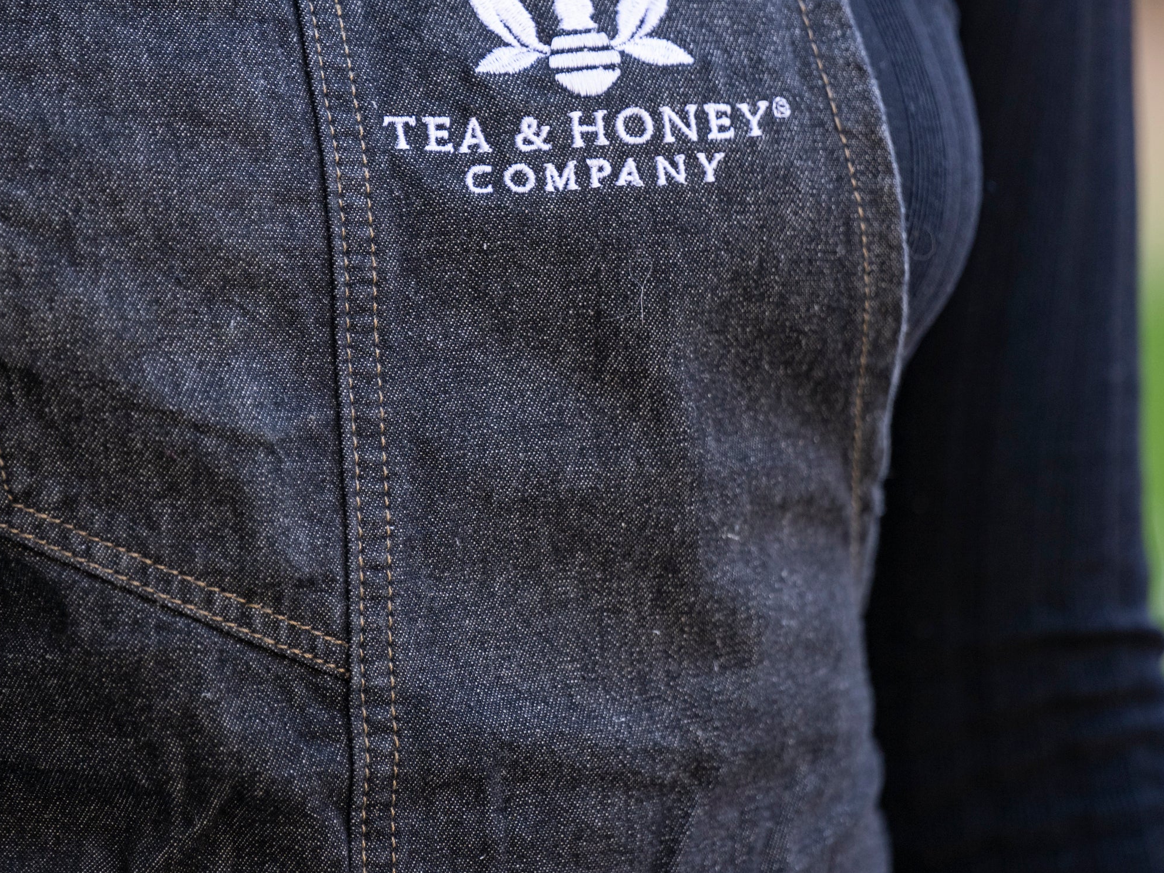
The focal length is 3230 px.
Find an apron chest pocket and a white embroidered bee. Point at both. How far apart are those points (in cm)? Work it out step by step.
Apron chest pocket: pixel (127, 215), depth ≈ 74.1 cm
White embroidered bee: pixel (578, 30), depth ≈ 77.9 cm
Gap in the image plane ≈ 11.2 cm
Depth gap = 77.9 − 74.1 = 3.8 cm
Distance = √(gap in the image plane² + depth gap²) = √(11.2² + 3.8²) = 11.8 cm
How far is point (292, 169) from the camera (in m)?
0.751
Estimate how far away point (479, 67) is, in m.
0.768
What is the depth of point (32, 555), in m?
0.735
